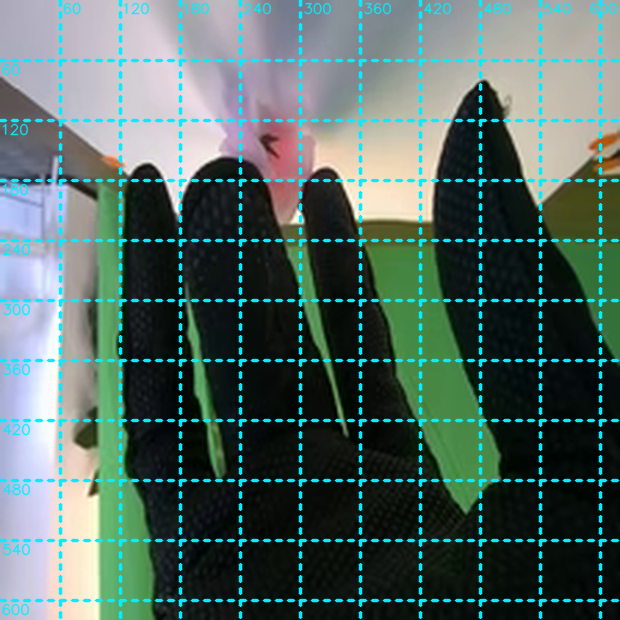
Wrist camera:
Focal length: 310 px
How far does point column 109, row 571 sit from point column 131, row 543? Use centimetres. ~6.3 centimeters.
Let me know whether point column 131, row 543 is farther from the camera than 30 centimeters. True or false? True.
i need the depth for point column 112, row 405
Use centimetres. ~68.7 centimeters.
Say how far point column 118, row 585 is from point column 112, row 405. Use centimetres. ~22.0 centimeters.
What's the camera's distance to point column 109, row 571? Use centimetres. ~67.9 centimeters.
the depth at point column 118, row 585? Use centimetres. ~67.5 centimeters.
